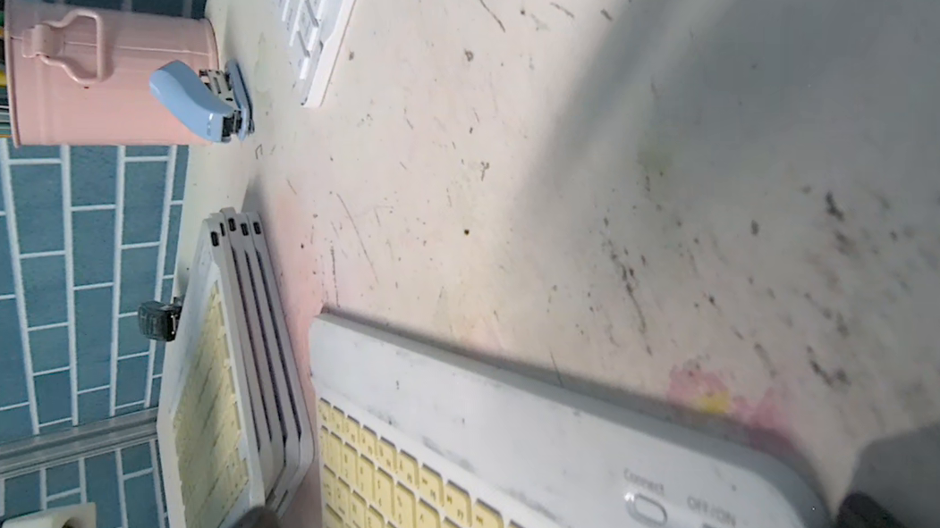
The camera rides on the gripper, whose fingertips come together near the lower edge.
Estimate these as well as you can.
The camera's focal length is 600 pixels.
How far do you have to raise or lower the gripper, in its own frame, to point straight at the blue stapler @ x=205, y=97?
Down 3.3 centimetres.
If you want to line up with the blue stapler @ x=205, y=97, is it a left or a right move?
Left.
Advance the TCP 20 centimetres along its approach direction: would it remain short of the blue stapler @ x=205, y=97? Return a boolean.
True
